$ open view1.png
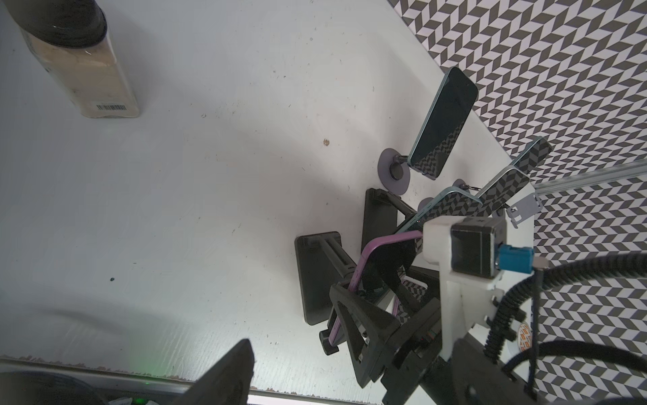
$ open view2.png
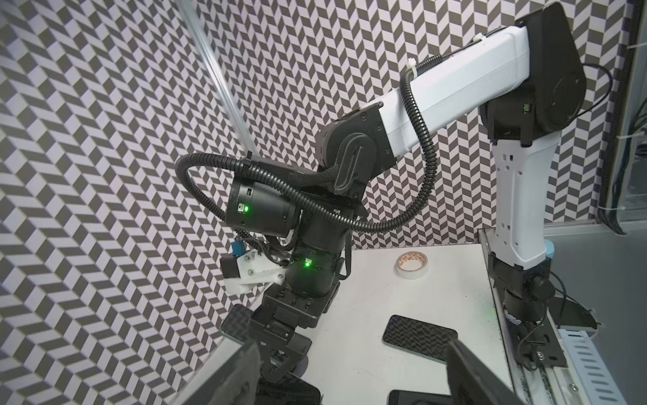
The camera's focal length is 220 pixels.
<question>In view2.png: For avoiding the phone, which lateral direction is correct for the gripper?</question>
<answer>left</answer>
